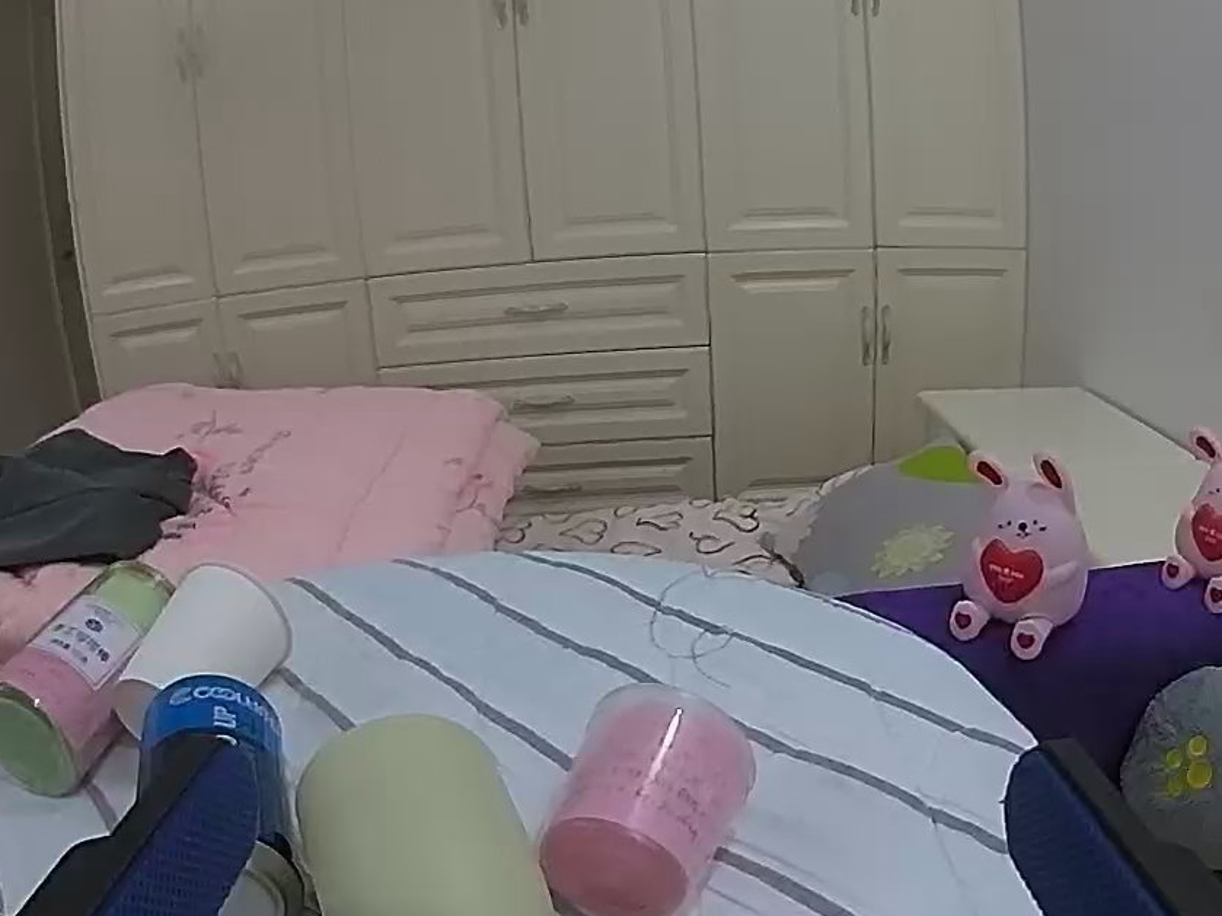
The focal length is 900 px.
Q: If the white paper cup at (225,622) were moved halfway toward the pink cup at (661,772), would it then be left of the pink cup at (661,772) in the camera's view?
A: Yes.
Q: Scanning the photo from top to bottom, which of the white paper cup at (225,622) or the pink cup at (661,772) would you reach last?
A: The pink cup.
Q: Suppose something hits the white paper cup at (225,622) on the side opposite the pink cup at (661,772). Does the white paper cup at (225,622) move left or right in the image?
A: Right.
